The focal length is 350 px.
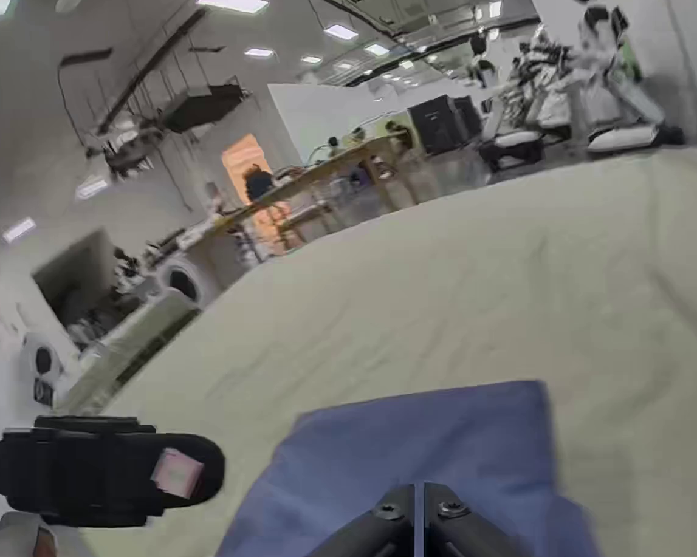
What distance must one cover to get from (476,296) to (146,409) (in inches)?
28.13

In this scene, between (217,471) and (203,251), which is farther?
(203,251)

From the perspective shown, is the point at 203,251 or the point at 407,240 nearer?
the point at 407,240

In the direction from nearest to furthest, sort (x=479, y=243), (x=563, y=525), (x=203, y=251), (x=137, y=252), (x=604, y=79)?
1. (x=563, y=525)
2. (x=479, y=243)
3. (x=604, y=79)
4. (x=203, y=251)
5. (x=137, y=252)

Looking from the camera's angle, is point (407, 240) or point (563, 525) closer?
point (563, 525)

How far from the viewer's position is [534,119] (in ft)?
13.006

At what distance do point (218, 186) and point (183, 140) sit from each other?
147.6 cm

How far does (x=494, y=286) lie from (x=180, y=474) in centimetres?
38.5

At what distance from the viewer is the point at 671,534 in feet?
0.273

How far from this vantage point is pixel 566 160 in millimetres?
2864

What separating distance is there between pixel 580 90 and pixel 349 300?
3724 mm

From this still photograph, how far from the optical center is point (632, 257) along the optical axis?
12.28 inches

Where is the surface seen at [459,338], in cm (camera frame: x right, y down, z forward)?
(11.5, 6.1, 34.1)

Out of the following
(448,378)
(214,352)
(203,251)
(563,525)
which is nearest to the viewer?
(563,525)

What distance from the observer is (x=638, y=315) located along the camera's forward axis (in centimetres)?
23.2

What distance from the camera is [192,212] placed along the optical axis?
7947 millimetres

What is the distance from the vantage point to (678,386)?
0.153m

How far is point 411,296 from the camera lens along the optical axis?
0.488m

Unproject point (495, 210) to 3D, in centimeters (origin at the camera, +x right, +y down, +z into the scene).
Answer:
(30.9, -15.6, 69.5)

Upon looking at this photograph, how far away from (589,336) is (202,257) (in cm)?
287.9

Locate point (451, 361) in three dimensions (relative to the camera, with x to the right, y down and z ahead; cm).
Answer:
(9.8, 7.8, 31.2)

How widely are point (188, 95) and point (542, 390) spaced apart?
24.167 ft

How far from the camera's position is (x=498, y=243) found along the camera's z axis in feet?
1.712
